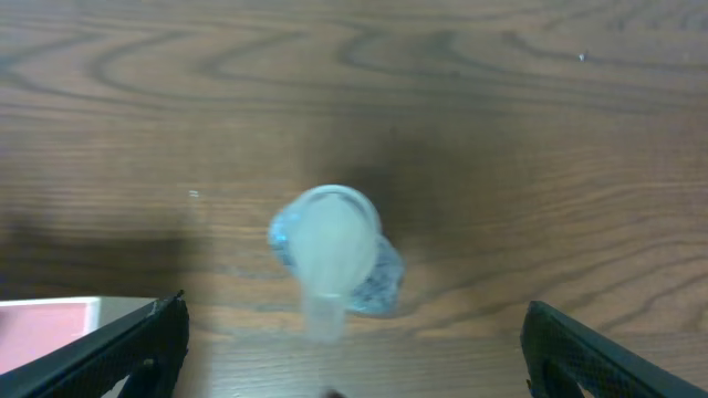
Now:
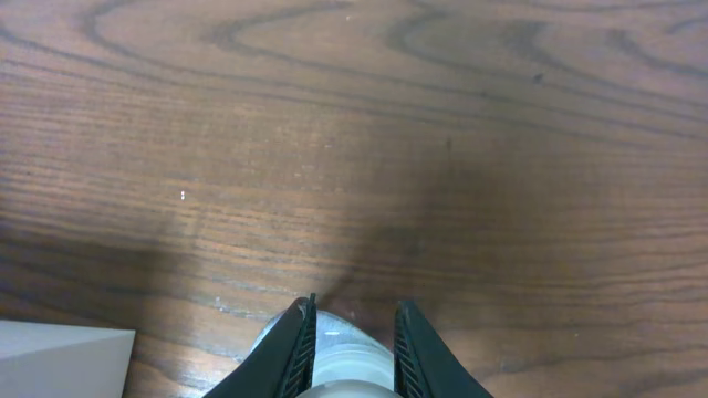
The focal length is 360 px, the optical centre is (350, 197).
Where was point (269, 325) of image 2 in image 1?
[276, 279]
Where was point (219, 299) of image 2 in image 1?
[234, 267]
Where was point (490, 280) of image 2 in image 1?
[435, 225]
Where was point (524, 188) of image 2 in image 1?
[453, 156]
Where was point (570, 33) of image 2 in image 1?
[475, 37]
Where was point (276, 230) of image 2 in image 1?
[270, 210]
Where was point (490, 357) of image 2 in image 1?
[442, 280]
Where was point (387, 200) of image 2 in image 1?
[352, 177]
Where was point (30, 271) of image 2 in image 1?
[80, 267]
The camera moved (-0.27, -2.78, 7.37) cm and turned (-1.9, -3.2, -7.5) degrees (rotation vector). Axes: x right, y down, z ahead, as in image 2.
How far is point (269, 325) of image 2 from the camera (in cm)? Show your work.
Same point in image 1: (276, 279)
Lens distortion: small
Corrected for the turn = (276, 279) rotated by (1.9, 3.2, 7.5) degrees = (288, 257)
Disparity in y = 257 - 325 = -68 px
Pixels from centre = 257 - 197 = 60 px
Depth = (focal length · move down - pixels from centre · move ahead) / disparity = (360 · (-2.78) - 60 · 7.37) / (-68) = (-1000.8 - 442.2) / (-68) = -1443 / (-68) = 21.2 cm
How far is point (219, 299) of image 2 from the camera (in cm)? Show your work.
Same point in image 1: (234, 267)
Lens distortion: small
Corrected for the turn = (234, 267) rotated by (1.9, 3.2, 7.5) degrees = (249, 240)
Disparity in y = 240 - 299 = -59 px
Pixels from centre = 240 - 197 = 43 px
Depth = (focal length · move down - pixels from centre · move ahead) / disparity = (360 · (-2.78) - 43 · 7.37) / (-59) = (-1000.8 - 316.91) / (-59) = -1317.71 / (-59) = 22.3 cm
